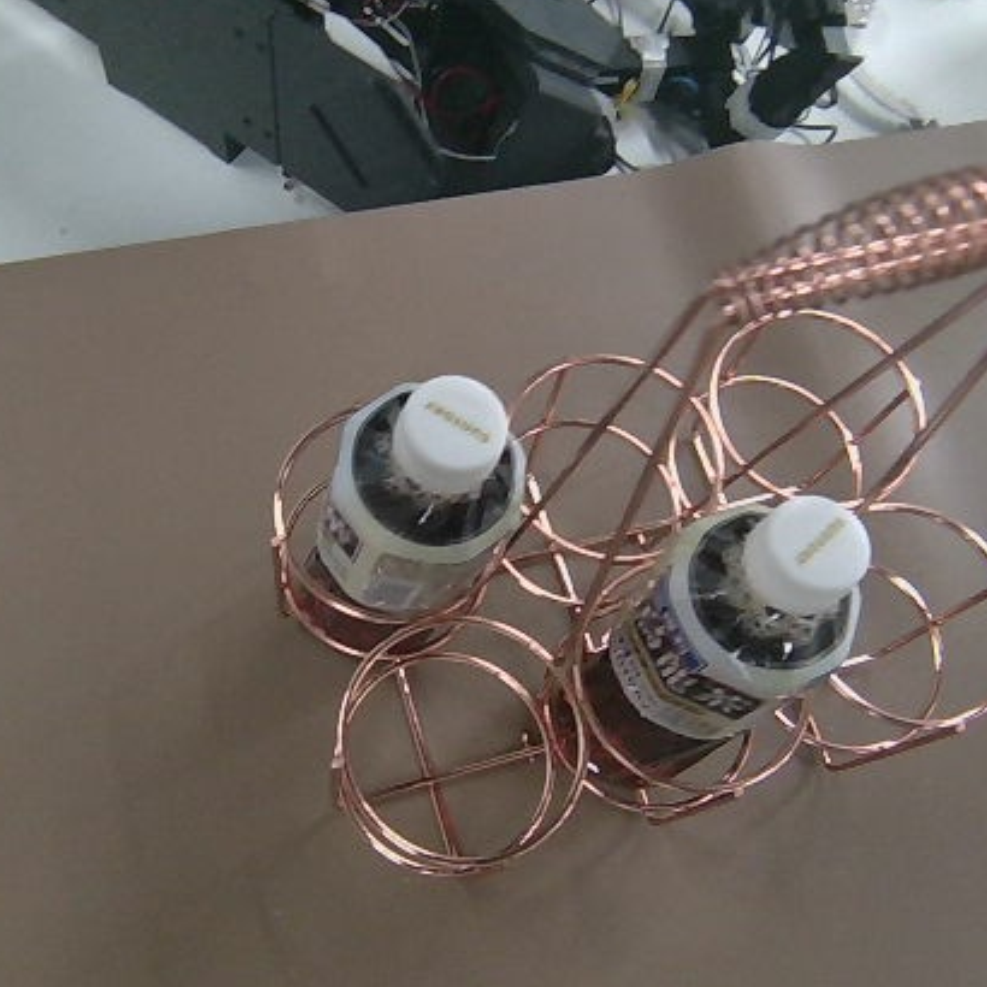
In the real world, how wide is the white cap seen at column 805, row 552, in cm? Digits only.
3.5
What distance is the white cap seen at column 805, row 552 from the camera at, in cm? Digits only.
31.4
